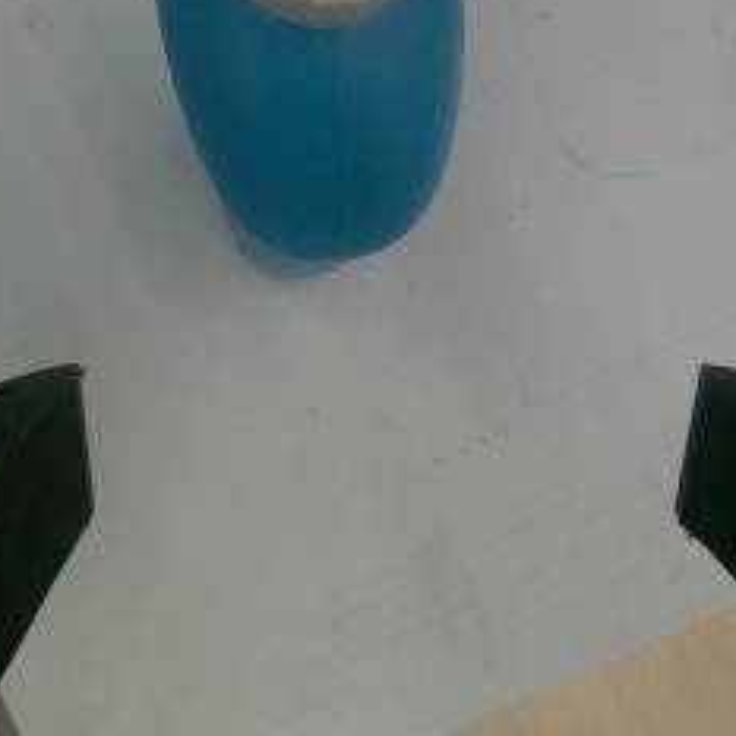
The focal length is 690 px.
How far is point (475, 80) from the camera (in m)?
0.276
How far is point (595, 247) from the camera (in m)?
0.287
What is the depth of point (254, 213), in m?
0.125
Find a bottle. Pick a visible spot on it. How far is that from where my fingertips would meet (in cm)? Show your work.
Where the fingertips would meet: pixel (372, 396), depth ≈ 11.2 cm
Bottle: pixel (323, 121), depth ≈ 11.2 cm
Forward = object depth − fingertip depth = 11.2 − 11.2 = 0.0 cm
Right of the fingertips ≈ -0.8 cm
Down from the fingertips ≈ -4.5 cm
Distance = √(forward² + right² + down²) = √(0.0² + (-0.8)² + (-4.5)²) = 4.6 cm
